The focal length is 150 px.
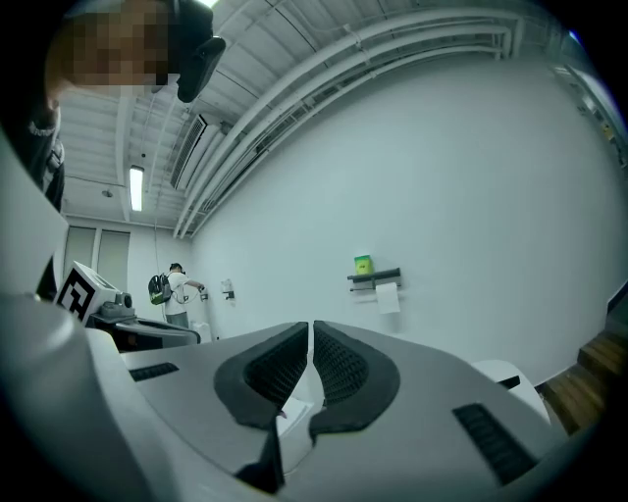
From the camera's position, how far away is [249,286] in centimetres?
155.4

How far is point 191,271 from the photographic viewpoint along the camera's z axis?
3.06 m

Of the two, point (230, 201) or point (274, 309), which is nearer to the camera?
point (274, 309)

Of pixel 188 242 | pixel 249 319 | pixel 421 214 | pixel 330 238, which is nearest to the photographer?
pixel 421 214

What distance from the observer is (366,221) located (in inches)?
34.97

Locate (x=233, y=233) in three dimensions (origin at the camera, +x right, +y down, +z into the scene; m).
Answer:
(-1.058, -0.186, 1.863)

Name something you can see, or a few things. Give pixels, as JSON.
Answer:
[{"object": "backpack", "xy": [158, 289]}]

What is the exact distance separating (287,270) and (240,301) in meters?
0.92

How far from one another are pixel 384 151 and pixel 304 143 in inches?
30.42

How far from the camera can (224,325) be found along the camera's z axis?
6.376 ft

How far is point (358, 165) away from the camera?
3.070 ft

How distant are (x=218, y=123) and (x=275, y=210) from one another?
1190mm

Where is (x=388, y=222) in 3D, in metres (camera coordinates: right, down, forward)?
(0.453, -0.151, 0.811)

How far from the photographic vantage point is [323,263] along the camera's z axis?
41.17 inches

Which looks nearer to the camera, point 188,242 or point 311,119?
point 311,119

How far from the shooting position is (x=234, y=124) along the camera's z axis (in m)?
1.30

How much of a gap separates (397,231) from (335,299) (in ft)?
1.94

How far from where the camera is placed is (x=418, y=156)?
0.71m
